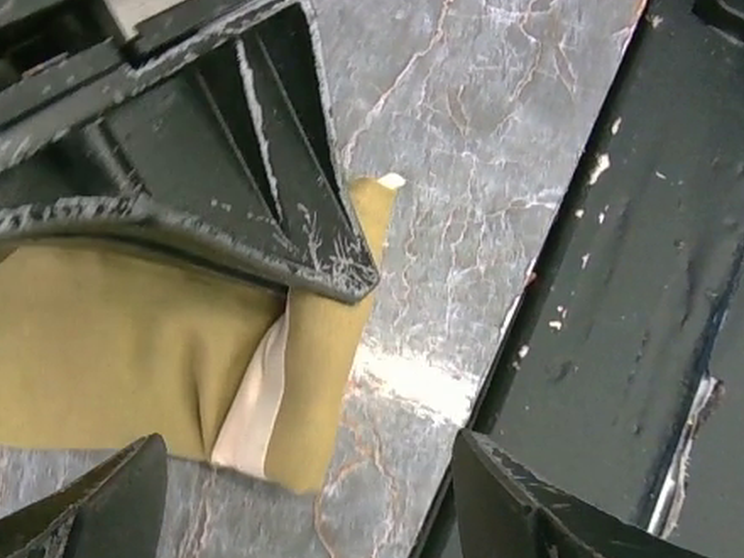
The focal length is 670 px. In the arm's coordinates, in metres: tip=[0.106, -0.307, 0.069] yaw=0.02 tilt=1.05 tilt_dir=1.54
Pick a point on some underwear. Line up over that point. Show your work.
Underwear: pixel (54, 342)
Spot straight below the gripper: (300, 459)
Error right in the picture ≈ -0.071 m
Error up in the picture ≈ 0.034 m
Picture right, in the arm's axes = (cos(yaw), sin(yaw)) = (cos(0.02), sin(0.02)) = (1.000, 0.020)
Picture up, in the arm's axes = (-sin(yaw), cos(yaw)) = (-0.020, 1.000)
Move = error right × picture right + error up × picture up = -0.071 × (1.000, 0.020) + 0.034 × (-0.020, 1.000) = (-0.072, 0.033) m
Target = tip + move = (0.106, -0.307) + (-0.072, 0.033) = (0.034, -0.274) m
Length of the move = √((-0.072)² + 0.033²) = 0.079 m
Lined up before moving (within 0.02 m)? 0.079 ≥ 0.02, so no
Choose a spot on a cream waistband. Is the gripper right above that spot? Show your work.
Cream waistband: pixel (259, 398)
Spot straight below the gripper: (300, 459)
Error right in the picture ≈ -0.012 m
Error up in the picture ≈ 0.018 m
Picture right, in the arm's axes = (cos(yaw), sin(yaw)) = (cos(0.02), sin(0.02)) = (1.000, 0.020)
Picture up, in the arm's axes = (-sin(yaw), cos(yaw)) = (-0.020, 1.000)
Move = error right × picture right + error up × picture up = -0.012 × (1.000, 0.020) + 0.018 × (-0.020, 1.000) = (-0.012, 0.018) m
Target = tip + move = (0.106, -0.307) + (-0.012, 0.018) = (0.094, -0.289) m
Length of the move = √((-0.012)² + 0.018²) = 0.022 m
Lined up (within 0.02 m)? 0.022 ≥ 0.02, so no
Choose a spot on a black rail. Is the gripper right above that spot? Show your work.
Black rail: pixel (680, 300)
Spot straight below the gripper: (300, 459)
Error right in the picture ≈ 0.133 m
Error up in the picture ≈ 0.055 m
Picture right, in the arm's axes = (cos(yaw), sin(yaw)) = (cos(0.02), sin(0.02)) = (1.000, 0.020)
Picture up, in the arm's axes = (-sin(yaw), cos(yaw)) = (-0.020, 1.000)
Move = error right × picture right + error up × picture up = 0.133 × (1.000, 0.020) + 0.055 × (-0.020, 1.000) = (0.132, 0.058) m
Target = tip + move = (0.106, -0.307) + (0.132, 0.058) = (0.238, -0.249) m
Length of the move = √(0.132² + 0.058²) = 0.144 m
Lined up (within 0.02 m)? 0.144 ≥ 0.02, so no
